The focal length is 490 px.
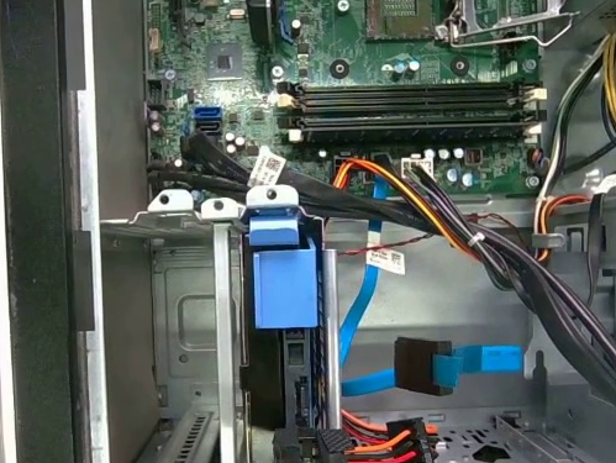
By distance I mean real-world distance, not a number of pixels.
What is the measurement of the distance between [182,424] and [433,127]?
0.765ft

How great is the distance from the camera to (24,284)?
0.143m

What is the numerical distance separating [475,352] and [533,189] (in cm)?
16.1

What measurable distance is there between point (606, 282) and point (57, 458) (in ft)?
0.876

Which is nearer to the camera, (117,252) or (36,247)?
(36,247)

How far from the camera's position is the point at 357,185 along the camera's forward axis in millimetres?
295

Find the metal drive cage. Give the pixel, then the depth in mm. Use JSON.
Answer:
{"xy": [183, 319], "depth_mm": 315}

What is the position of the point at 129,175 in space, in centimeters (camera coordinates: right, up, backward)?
(-9.0, 2.8, -24.3)

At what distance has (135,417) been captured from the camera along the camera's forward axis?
24.0 centimetres

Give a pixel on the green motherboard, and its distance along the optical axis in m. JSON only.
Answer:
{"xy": [379, 35], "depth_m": 0.317}

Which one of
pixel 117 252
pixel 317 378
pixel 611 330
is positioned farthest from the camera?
pixel 611 330

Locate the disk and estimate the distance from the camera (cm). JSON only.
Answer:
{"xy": [283, 275], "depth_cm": 16.4}

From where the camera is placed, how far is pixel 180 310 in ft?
1.033

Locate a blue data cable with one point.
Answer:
(466, 361)

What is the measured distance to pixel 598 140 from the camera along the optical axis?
1.083 ft

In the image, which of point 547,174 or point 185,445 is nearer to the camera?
point 185,445

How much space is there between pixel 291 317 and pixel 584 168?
0.257 meters

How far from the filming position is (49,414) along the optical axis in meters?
0.142

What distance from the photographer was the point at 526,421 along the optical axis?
1.058 feet

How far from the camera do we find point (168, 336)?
0.313m

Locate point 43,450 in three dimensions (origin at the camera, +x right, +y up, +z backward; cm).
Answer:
(-8.2, -6.8, -14.2)
